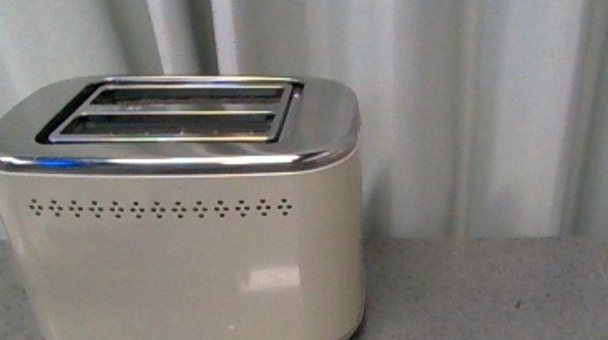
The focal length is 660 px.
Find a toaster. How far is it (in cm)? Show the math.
Location: (183, 211)
Endpoints: (4, 221), (361, 221)
Span in pixels = 361 - 4 = 357 px
Real span ~ 23.9 cm
Distance = focal length * real span / span in pixels = 660 * 23.9 / 357 = 44.2 cm
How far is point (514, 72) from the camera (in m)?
0.61
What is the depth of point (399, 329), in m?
0.55
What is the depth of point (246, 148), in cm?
41.7
